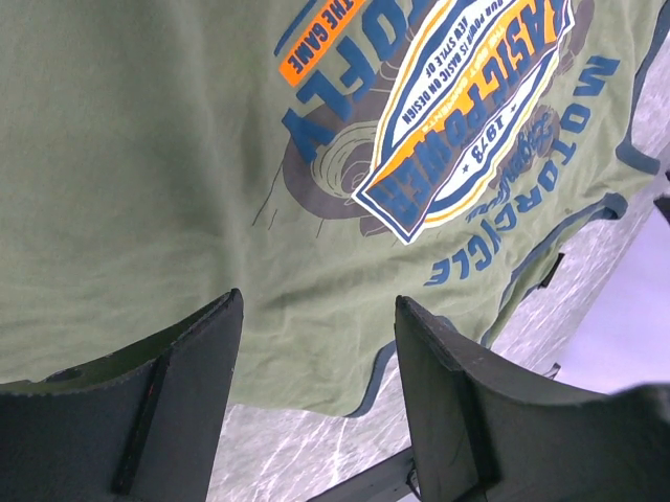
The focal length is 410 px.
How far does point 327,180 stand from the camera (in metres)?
0.210

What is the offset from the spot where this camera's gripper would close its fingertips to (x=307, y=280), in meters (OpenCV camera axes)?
(-0.009, -0.002, 0.091)

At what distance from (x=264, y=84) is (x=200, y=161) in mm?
41

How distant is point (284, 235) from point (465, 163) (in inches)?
5.28

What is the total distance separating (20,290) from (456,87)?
0.747ft

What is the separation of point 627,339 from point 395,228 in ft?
1.990

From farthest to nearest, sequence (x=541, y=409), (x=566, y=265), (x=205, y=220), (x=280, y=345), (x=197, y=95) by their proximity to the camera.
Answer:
(x=566, y=265), (x=280, y=345), (x=205, y=220), (x=197, y=95), (x=541, y=409)

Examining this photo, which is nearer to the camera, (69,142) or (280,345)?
(69,142)

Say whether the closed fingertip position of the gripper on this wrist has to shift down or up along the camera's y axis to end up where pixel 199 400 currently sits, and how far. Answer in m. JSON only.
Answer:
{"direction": "down", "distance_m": 0.020}

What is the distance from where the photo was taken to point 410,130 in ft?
0.738

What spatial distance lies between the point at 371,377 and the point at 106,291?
21.2 cm

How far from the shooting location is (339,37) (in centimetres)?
17.4

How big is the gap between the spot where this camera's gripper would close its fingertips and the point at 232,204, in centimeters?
6.7

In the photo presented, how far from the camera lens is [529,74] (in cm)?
26.0

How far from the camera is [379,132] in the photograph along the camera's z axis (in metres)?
0.213

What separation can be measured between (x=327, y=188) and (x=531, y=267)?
11.04 inches

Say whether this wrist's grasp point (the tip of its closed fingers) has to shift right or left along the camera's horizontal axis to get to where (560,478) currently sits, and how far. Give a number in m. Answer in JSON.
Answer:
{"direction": "right", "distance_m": 0.032}

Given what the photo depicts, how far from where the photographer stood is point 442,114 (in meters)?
0.231

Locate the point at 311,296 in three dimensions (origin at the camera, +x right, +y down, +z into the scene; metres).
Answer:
(-0.013, 0.026, 0.249)

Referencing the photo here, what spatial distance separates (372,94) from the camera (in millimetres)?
199

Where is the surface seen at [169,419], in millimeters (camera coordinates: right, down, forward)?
(-35, 35, 86)

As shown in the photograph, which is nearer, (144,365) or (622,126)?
(144,365)

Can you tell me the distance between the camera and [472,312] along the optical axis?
1.164 feet

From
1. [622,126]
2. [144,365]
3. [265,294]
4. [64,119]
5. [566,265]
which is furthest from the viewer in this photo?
[566,265]

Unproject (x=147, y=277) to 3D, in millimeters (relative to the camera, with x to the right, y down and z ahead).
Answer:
(-82, 11, 179)

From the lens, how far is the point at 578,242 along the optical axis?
47.6 cm
